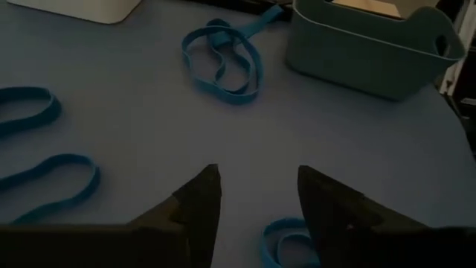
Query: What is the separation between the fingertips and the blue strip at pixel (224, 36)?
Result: I'd put it at 26.6cm.
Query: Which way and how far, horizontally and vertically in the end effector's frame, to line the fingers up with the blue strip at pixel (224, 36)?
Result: You'd move 3.2cm to the left and 7.2cm up.
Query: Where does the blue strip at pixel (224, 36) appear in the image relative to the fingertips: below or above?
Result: In the image, the blue strip at pixel (224, 36) is above the fingertips.
